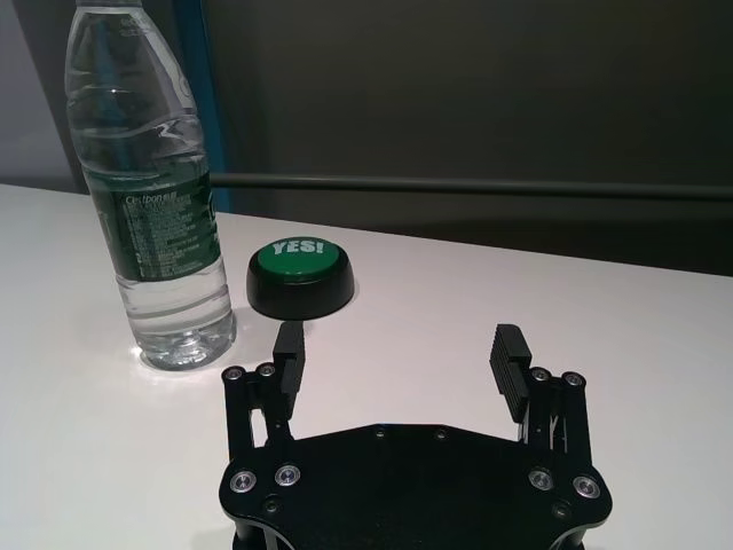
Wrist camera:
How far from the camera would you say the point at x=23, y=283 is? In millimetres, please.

387 millimetres

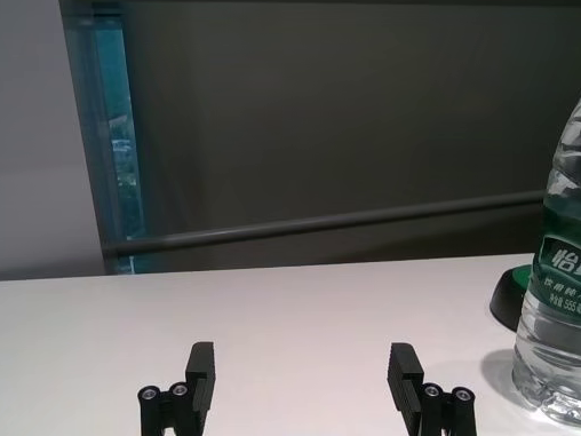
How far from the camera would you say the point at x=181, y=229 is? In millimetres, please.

889 millimetres

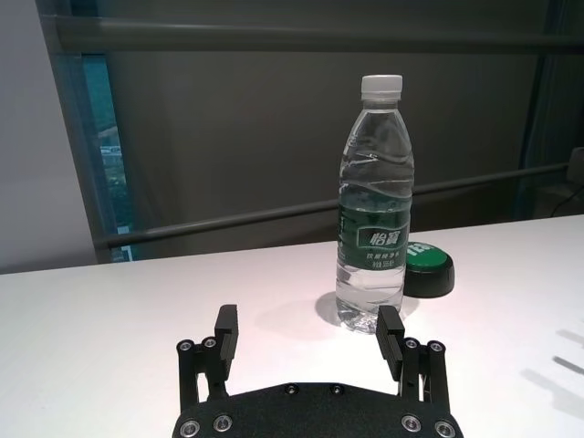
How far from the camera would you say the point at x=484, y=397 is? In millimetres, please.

264 millimetres

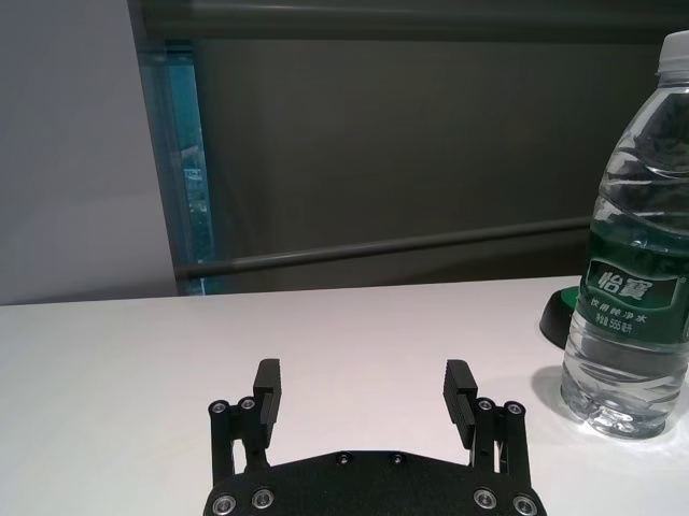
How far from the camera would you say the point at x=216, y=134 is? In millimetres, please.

798 millimetres

